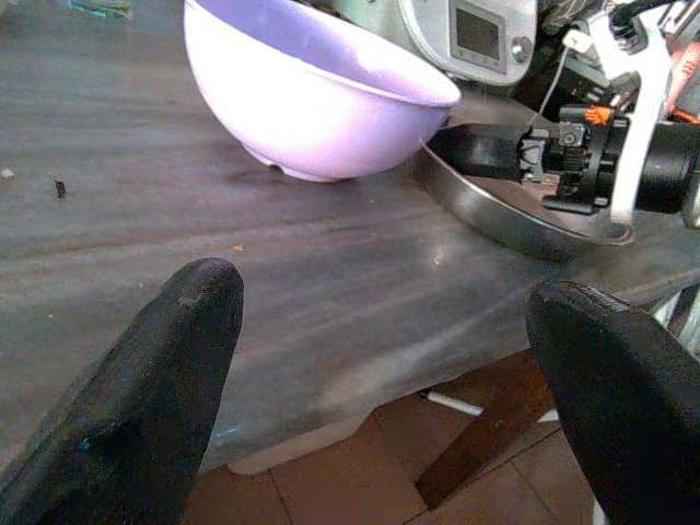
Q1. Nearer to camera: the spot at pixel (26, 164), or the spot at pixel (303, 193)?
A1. spot at pixel (26, 164)

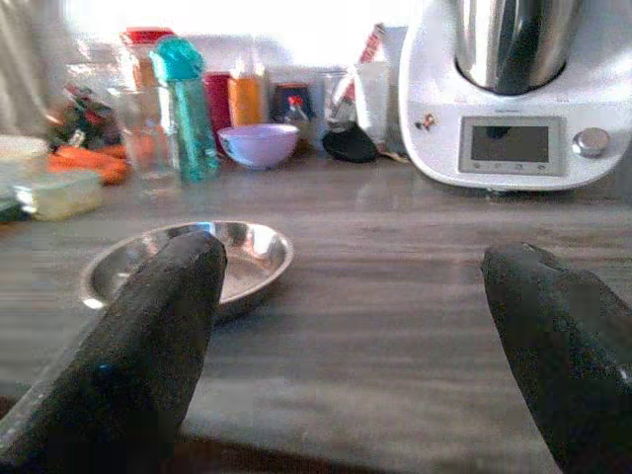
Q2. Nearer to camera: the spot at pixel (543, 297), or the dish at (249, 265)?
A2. spot at pixel (543, 297)

